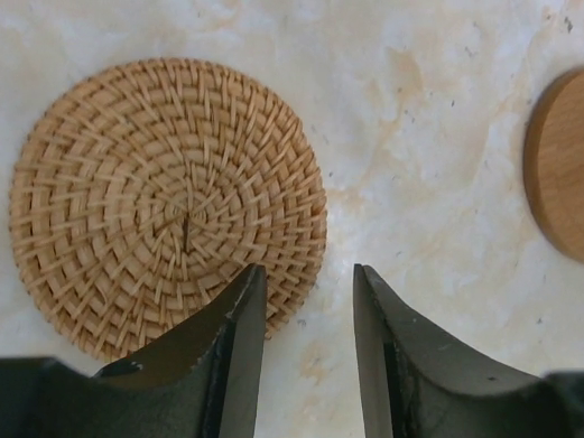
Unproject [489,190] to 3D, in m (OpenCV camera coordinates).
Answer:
(0.081, -0.012, 0.196)

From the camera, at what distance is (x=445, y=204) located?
189 millimetres

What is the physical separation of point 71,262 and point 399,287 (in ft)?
0.37

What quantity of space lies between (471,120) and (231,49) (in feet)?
0.32

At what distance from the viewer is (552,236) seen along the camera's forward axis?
0.664ft

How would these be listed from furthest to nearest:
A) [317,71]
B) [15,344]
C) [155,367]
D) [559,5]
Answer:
1. [559,5]
2. [317,71]
3. [15,344]
4. [155,367]

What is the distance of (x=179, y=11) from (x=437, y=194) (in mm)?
114

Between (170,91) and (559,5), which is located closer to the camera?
(170,91)

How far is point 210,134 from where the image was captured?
0.516 ft

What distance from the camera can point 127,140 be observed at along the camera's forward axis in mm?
149

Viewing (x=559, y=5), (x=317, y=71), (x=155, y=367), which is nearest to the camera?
(x=155, y=367)

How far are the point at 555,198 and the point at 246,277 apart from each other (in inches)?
5.60

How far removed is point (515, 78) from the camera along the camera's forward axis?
199mm

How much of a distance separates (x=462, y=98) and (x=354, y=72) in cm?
4.8

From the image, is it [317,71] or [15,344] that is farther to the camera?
[317,71]

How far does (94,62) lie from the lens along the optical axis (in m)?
0.15

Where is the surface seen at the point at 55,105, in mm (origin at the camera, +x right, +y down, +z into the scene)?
(-70, -33, 144)

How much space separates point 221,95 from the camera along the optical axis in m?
0.16

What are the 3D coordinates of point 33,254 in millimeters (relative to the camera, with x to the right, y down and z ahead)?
(-75, 10, 142)

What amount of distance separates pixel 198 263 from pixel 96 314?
0.110 ft

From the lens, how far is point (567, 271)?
8.24 inches

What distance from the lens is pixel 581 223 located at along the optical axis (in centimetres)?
20.4

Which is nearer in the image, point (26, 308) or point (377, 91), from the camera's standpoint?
point (26, 308)
